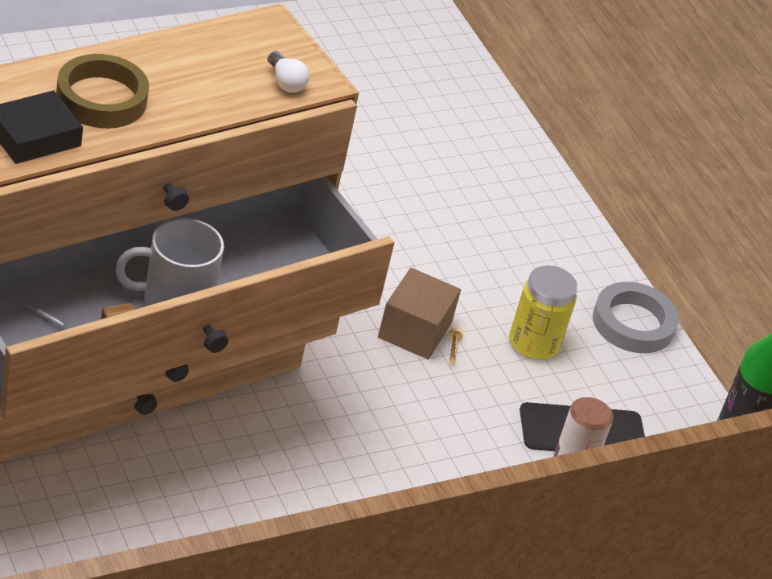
What distance separates the box at pixel <38, 127> from the camera (feet)? Digits only.
7.4
0.5 feet of clearance, enough for the roll of tape at pixel <108, 71>?
yes
Say the depth of the roll of tape at pixel <108, 71>. (in feet) Digits only.
7.8
